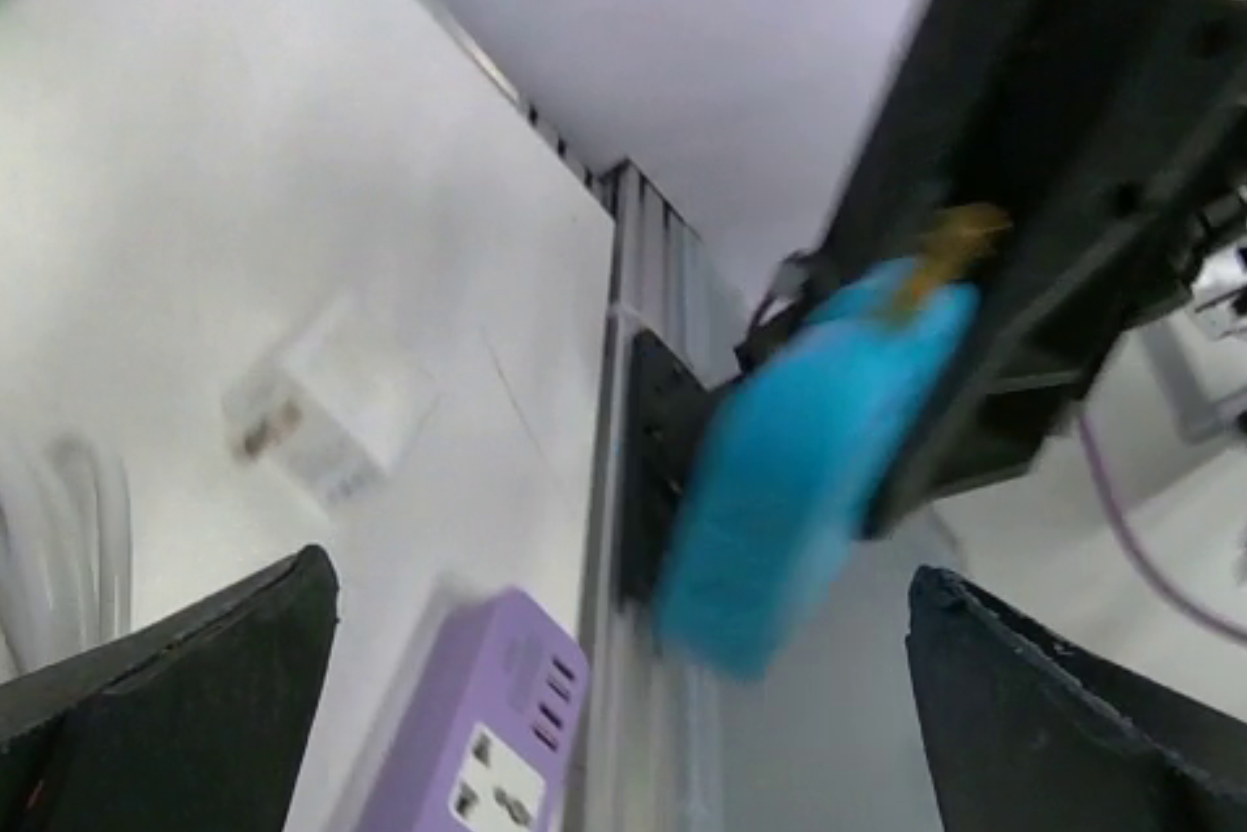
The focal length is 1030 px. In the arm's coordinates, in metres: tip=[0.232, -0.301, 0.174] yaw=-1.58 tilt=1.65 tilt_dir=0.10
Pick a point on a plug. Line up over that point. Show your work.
Plug: at (804, 473)
Going straight down, the gripper lands at: (618, 584)
Error right in the image ≈ -0.007 m (as if seen from straight overhead; perspective puts the point's pixel right of the landing spot)
Error up in the image ≈ -0.005 m (as if seen from straight overhead; perspective puts the point's pixel above the landing spot)
Image right, in the arm's axes = (cos(yaw), sin(yaw)) = (cos(-1.58), sin(-1.58)) = (-0.009, -1.000)
Image up, in the arm's axes = (-sin(yaw), cos(yaw)) = (1.000, -0.009)
Move = error right · image right + error up · image up = -0.007 · (-0.009, -1.000) + (-0.005) · (1.000, -0.009) = (-0.005, 0.007) m
Target = tip + move = (0.232, -0.301) + (-0.005, 0.007) = (0.227, -0.294) m
Distance to move = √((-0.005)² + 0.007²) = 0.009 m
Already lined up (within 0.02 m)? 0.009 < 0.02, so yes
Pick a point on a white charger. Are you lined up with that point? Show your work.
White charger: at (327, 418)
Going straight down, the gripper lands at: (618, 584)
Error right in the image ≈ 0.016 m (as if seen from straight overhead; perspective puts the point's pixel left of the landing spot)
Error up in the image ≈ 0.150 m
Image right, in the arm's axes = (cos(yaw), sin(yaw)) = (cos(-1.58), sin(-1.58)) = (-0.009, -1.000)
Image up, in the arm's axes = (-sin(yaw), cos(yaw)) = (1.000, -0.009)
Move = error right · image right + error up · image up = 0.016 · (-0.009, -1.000) + 0.150 · (1.000, -0.009) = (0.150, -0.017) m
Target = tip + move = (0.232, -0.301) + (0.150, -0.017) = (0.382, -0.318) m
Distance to move = √(0.150² + (-0.017)²) = 0.151 m
Lined up (within 0.02 m)? 0.151 ≥ 0.02, so no
